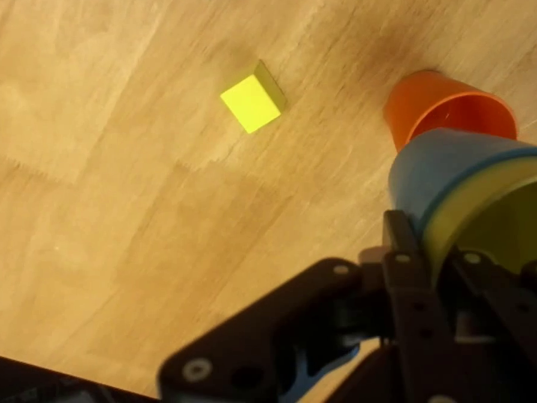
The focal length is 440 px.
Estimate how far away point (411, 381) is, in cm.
7.3
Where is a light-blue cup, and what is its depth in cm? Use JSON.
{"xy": [446, 155], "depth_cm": 17.1}
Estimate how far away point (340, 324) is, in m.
0.121
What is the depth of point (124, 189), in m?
0.353
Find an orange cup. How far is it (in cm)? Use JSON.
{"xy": [433, 102], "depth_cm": 26.1}
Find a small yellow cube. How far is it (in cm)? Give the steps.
Location: (254, 98)
Edge pixels: (234, 114), (276, 83)
Size in the image = sqrt((276 - 234)^2 + (114 - 83)^2) = 52 px
Real size: about 3.8 cm
Distance from the camera = focal length * real size / size in the image = 440 * 3.8 / 52 = 32.2 cm
